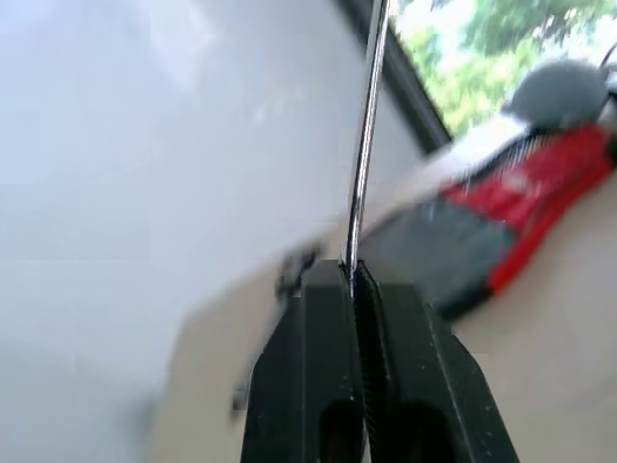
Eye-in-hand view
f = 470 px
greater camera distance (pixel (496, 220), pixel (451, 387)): Pixel (496, 220).
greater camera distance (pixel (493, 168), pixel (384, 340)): Pixel (493, 168).
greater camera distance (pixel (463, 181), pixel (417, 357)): Pixel (463, 181).
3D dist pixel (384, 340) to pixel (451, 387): 0.4 inches.
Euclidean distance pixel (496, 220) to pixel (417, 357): 12.0 inches.
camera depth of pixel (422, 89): 36.1 inches.
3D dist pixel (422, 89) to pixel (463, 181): 21.9 inches.
